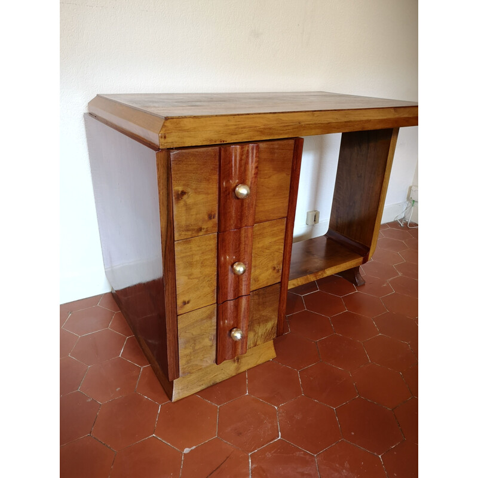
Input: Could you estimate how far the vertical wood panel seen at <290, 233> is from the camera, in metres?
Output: 1.7 m or so.
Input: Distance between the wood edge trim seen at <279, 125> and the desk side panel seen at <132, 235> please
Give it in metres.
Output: Close to 0.6 m.
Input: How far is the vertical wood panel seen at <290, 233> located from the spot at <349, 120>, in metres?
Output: They're about 0.4 m apart.
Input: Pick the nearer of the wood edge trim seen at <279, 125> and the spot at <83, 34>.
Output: Looks like the wood edge trim seen at <279, 125>.
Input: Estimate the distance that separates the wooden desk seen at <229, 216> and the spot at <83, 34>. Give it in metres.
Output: About 0.8 m, straight-line.
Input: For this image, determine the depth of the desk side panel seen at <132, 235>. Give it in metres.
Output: 1.7 m or so.
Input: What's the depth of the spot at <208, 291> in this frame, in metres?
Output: Approximately 1.6 m.
